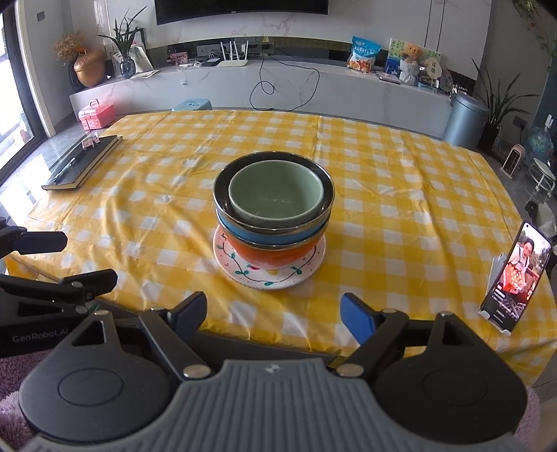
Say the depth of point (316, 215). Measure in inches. 9.7 in
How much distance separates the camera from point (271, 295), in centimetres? 30.6 cm
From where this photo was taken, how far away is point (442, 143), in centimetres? 59.8 cm
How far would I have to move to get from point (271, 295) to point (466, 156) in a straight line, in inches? 26.3 in
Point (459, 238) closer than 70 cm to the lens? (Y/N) Y
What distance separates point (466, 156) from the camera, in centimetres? 56.2 cm
